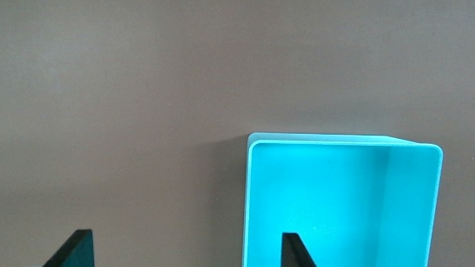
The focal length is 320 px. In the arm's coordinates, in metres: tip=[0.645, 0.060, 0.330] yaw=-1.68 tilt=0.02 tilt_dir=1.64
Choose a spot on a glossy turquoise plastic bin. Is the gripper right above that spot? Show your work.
Glossy turquoise plastic bin: pixel (357, 195)
Spot straight below the gripper: (206, 134)
Gap right in the image ~ 0.236 m
Gap up in the image ~ -0.101 m
Image right, in the arm's axes = (cos(yaw), sin(yaw)) = (cos(-1.68), sin(-1.68)) = (-0.109, -0.994)
Image up, in the arm's axes = (-sin(yaw), cos(yaw)) = (0.994, -0.109)
Move = gap right * image right + gap up * image up = 0.236 * (-0.109, -0.994) + (-0.101) * (0.994, -0.109) = (-0.126, -0.224) m
Goal = tip + move = (0.645, 0.060) + (-0.126, -0.224) = (0.519, -0.164) m
Distance to move = sqrt((-0.126)**2 + (-0.224)**2) = 0.257 m
Lined up (within 0.02 m)? 0.257 >= 0.02, so no
